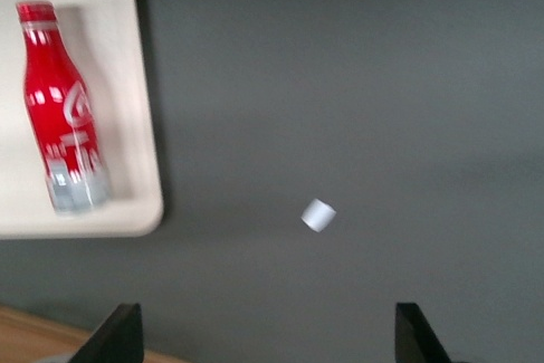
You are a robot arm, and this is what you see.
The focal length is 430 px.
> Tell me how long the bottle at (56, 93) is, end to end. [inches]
7.3 inches.
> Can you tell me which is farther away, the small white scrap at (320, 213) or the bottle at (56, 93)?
The small white scrap.
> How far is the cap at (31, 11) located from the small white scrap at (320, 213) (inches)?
12.2 inches.
